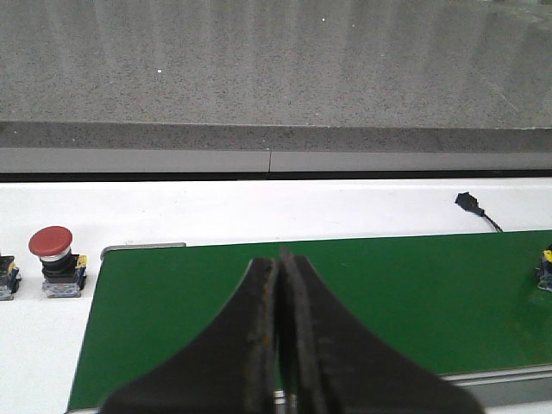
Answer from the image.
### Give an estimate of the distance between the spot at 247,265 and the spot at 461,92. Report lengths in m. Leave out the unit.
0.47

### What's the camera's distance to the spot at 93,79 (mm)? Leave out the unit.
613

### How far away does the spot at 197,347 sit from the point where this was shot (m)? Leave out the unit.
0.06

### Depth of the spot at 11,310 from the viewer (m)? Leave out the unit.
0.43

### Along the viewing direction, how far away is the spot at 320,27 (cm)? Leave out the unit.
85

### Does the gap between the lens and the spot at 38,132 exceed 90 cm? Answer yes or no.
no

